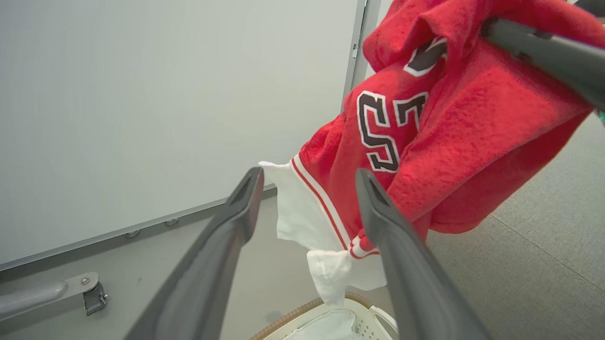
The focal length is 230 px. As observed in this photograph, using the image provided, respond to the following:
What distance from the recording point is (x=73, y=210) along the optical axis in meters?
0.51

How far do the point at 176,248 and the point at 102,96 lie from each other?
43.6 cm

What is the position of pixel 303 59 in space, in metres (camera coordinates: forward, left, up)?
(0.610, 0.001, 0.319)

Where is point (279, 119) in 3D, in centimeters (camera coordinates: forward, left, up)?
(67.0, 7.0, 17.4)

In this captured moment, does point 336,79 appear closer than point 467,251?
No

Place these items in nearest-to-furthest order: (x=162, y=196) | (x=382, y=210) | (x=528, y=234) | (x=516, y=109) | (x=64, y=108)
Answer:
1. (x=382, y=210)
2. (x=516, y=109)
3. (x=528, y=234)
4. (x=64, y=108)
5. (x=162, y=196)

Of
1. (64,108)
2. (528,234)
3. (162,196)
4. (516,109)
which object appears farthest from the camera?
(162,196)

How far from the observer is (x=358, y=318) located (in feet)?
1.43

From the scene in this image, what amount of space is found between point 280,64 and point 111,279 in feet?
2.34

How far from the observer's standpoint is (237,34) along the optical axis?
50.0 centimetres

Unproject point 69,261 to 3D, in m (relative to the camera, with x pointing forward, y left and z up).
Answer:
(0.598, 0.650, -0.231)

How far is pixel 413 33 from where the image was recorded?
126 millimetres

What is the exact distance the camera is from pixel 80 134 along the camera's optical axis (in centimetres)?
44.8

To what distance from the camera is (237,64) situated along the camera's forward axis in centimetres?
53.5

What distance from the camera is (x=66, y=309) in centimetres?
50.2

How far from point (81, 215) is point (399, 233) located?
0.73 metres

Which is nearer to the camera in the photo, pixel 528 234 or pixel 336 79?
pixel 528 234

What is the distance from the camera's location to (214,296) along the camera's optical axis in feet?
0.20

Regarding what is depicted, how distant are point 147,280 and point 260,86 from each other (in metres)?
0.59

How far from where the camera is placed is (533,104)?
0.10 m

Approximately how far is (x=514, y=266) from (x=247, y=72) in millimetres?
644

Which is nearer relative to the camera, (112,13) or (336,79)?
(112,13)

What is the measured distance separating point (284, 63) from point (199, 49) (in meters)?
0.21
